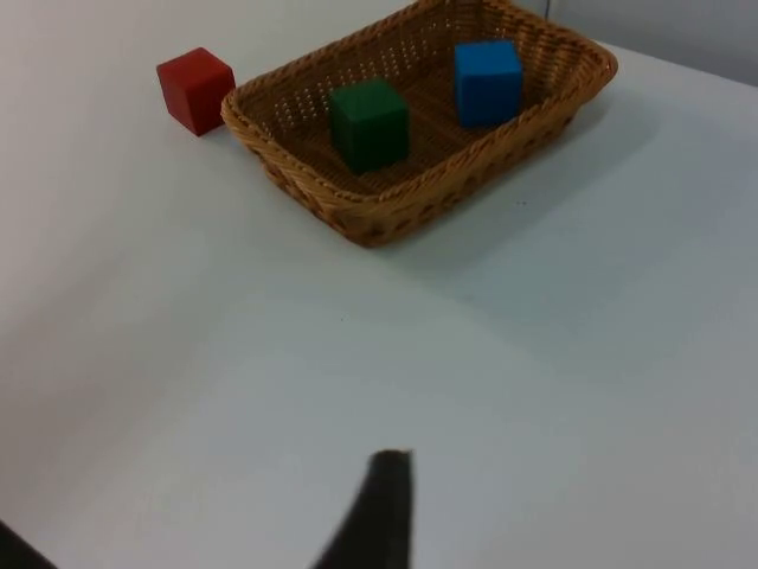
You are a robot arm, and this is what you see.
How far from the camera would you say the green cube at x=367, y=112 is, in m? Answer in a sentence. Seen from the camera, the green cube at x=367, y=112 lies at a depth of 0.558 meters.
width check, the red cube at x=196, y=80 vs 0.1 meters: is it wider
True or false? false
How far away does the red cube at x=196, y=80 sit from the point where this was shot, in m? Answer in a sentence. The red cube at x=196, y=80 appears at a camera distance of 0.620 meters.
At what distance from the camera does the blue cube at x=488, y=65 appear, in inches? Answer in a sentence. The depth of the blue cube at x=488, y=65 is 23.5 inches.
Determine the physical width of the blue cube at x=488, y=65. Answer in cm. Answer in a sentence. A grasp on the blue cube at x=488, y=65 requires a jaw opening of about 5.4 centimeters.
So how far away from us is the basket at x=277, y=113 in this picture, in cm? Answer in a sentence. From where the picture was taken, the basket at x=277, y=113 is about 60.3 centimeters away.
